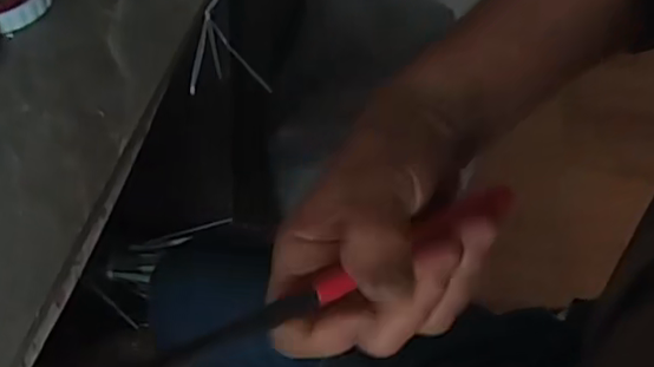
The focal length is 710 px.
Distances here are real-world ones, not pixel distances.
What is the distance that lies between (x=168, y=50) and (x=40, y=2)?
0.322 ft

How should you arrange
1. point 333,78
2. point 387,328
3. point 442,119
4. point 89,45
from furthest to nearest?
1. point 333,78
2. point 89,45
3. point 442,119
4. point 387,328

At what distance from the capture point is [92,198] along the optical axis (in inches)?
14.90

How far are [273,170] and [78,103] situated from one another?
0.68 metres

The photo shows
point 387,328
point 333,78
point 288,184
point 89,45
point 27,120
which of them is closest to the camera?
point 387,328

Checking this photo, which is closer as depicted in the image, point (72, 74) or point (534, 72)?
point (534, 72)

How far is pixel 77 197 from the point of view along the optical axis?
37.9 centimetres

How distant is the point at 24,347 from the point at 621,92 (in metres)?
0.33

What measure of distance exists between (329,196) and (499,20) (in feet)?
0.40

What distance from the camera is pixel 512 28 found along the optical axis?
0.34 metres

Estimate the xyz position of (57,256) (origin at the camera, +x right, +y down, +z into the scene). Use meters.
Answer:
(-0.140, 0.038, 0.355)

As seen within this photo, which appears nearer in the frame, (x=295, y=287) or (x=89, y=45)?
(x=295, y=287)

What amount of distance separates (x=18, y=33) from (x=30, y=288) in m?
0.20

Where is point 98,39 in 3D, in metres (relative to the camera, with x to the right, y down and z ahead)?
(-0.152, -0.096, 0.459)

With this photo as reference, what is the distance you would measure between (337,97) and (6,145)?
688mm

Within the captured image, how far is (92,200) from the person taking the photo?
0.38 metres

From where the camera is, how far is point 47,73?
435 millimetres

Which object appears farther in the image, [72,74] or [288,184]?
[288,184]

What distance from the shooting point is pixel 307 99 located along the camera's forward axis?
1030mm

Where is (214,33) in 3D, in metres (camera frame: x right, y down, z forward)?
(-0.134, -0.177, 0.834)

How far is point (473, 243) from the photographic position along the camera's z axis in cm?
28.1

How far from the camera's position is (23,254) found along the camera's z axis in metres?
0.35

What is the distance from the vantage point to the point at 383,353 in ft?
0.94
